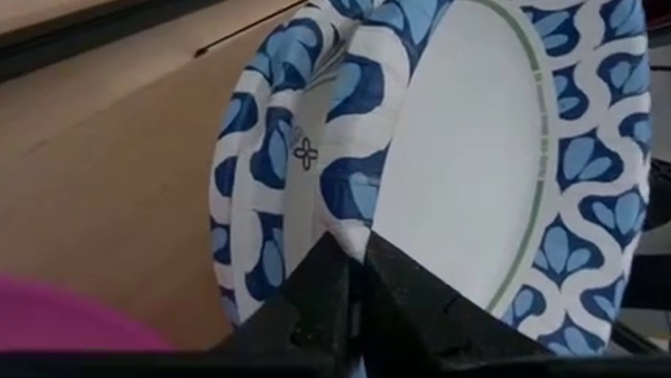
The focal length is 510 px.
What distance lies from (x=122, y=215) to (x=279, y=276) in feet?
0.670

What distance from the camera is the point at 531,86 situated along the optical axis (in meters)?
0.190

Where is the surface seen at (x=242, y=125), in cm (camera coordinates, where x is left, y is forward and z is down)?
(2.3, 12.5, -1.6)

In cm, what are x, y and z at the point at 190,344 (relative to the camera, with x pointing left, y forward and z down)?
(9.1, 31.6, 9.8)

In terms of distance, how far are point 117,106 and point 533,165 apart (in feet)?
0.754

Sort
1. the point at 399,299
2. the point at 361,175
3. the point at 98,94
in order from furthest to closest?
the point at 98,94
the point at 361,175
the point at 399,299

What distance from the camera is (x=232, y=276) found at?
4.75 inches

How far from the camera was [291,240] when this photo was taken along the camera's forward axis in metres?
0.121

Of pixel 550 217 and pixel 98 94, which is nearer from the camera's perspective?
pixel 550 217

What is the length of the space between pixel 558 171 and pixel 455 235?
5.7 centimetres

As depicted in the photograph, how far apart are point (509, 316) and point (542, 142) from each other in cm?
6.8

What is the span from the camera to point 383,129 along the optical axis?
0.324ft

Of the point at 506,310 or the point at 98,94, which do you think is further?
the point at 98,94

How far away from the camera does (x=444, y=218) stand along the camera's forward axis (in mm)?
171

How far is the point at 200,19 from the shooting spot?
0.338 m

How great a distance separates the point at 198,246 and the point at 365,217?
9.86 inches

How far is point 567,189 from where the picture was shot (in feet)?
0.657

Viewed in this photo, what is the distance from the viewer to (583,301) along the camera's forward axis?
19.3cm

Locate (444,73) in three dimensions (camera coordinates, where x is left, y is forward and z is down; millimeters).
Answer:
(-34, 159, -36)

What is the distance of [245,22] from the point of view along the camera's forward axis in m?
0.367

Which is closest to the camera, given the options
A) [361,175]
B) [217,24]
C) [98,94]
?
[361,175]

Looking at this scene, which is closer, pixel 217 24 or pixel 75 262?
pixel 75 262

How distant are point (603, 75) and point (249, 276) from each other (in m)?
0.151
